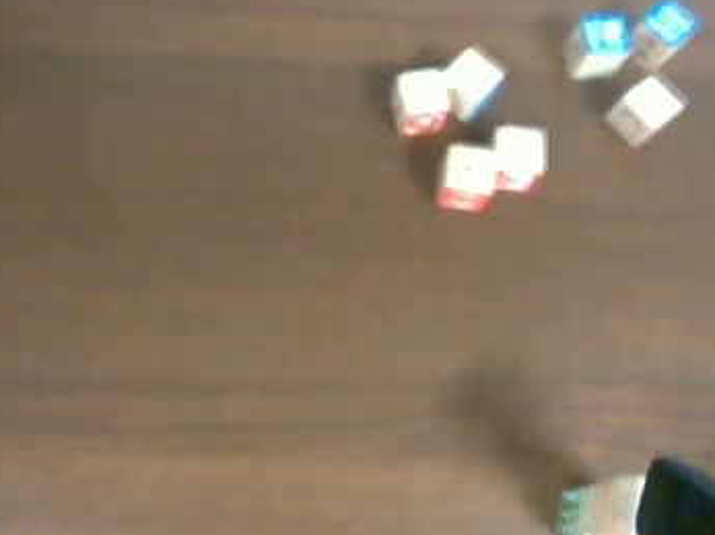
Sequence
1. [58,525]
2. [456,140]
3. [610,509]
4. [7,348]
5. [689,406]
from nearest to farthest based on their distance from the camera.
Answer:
1. [610,509]
2. [58,525]
3. [7,348]
4. [689,406]
5. [456,140]

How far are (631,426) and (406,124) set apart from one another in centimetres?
23.8

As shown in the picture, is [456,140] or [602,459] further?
[456,140]

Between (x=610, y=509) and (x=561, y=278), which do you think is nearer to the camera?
(x=610, y=509)

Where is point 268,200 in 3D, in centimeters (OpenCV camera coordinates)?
(-5.9, -4.5, 44.4)

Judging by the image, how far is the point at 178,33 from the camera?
0.48m

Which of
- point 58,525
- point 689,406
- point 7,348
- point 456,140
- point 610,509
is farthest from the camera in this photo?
point 456,140

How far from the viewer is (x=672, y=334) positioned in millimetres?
442

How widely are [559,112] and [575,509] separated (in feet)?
0.88

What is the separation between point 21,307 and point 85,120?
5.35 inches

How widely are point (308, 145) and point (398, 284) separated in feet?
0.38

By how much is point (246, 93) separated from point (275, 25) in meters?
0.06

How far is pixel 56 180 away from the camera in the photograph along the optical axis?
433 mm

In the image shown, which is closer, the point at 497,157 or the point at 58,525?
the point at 58,525

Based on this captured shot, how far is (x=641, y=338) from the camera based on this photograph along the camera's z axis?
44.0cm

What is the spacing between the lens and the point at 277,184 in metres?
0.45

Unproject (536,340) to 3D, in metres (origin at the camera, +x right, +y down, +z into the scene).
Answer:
(0.113, 0.046, 0.432)

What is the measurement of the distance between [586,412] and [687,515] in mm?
354

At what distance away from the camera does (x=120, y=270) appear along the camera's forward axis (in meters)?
0.42

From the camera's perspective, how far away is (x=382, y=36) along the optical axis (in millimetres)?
493

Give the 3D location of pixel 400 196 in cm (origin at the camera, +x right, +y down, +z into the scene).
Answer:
(2.8, -4.8, 45.4)

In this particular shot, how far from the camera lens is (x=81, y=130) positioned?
446 mm

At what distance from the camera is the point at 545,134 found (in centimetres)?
48.0
